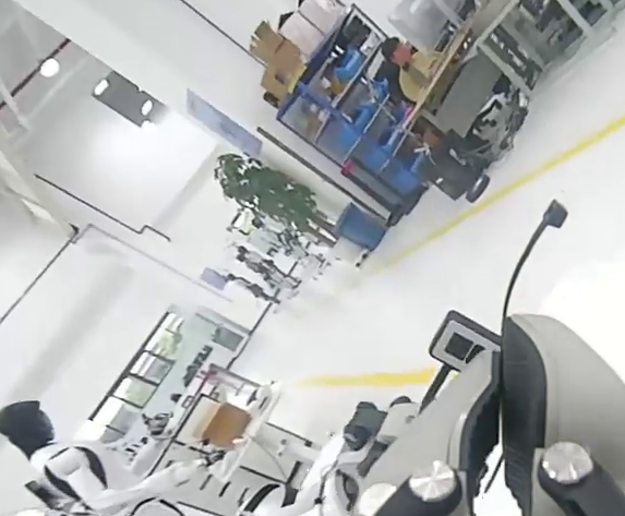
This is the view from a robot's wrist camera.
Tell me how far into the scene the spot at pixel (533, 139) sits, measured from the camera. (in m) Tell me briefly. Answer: Approximately 3.36 meters.
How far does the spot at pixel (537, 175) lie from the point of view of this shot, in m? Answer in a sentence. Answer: It's roughly 2.92 meters from the lens.
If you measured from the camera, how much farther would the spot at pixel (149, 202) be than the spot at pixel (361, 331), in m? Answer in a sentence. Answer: The gap is 2.72 meters.
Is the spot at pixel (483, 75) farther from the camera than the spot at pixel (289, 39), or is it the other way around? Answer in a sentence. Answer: The spot at pixel (289, 39) is deeper.
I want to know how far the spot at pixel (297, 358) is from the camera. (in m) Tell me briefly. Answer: 5.98 meters.
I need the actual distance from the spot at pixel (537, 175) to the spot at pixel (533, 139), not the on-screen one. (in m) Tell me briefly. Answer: roughly 0.58 meters
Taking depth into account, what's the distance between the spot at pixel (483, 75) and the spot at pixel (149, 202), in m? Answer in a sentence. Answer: The distance is about 4.53 meters.
